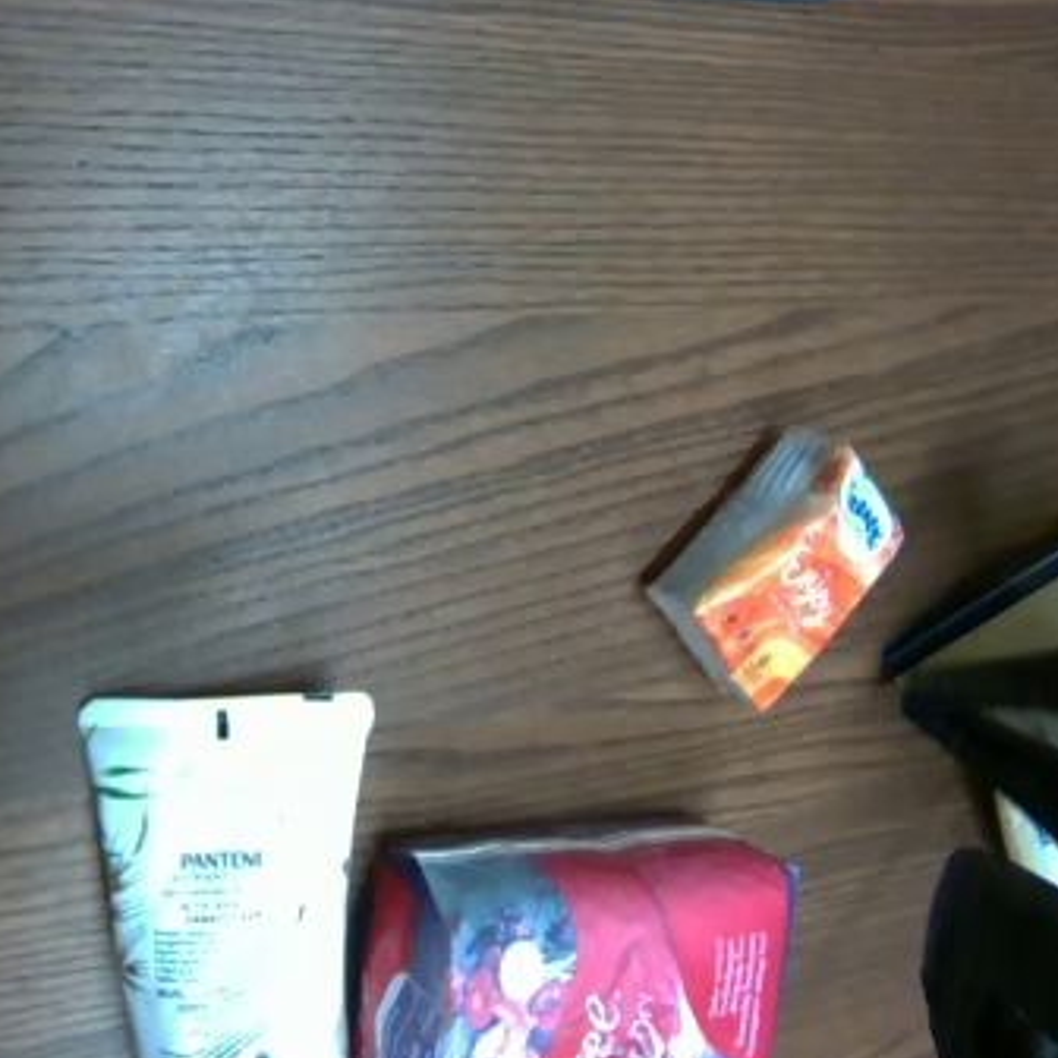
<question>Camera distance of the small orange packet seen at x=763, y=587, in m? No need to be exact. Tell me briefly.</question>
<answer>Measured from the camera, the small orange packet seen at x=763, y=587 is 0.30 metres away.</answer>
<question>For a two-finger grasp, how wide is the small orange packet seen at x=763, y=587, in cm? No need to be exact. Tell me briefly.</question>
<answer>The width of the small orange packet seen at x=763, y=587 is 5 centimetres.</answer>
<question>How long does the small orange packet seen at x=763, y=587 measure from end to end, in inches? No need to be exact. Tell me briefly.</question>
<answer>Judging from the image, the small orange packet seen at x=763, y=587 is about 3 inches long.</answer>
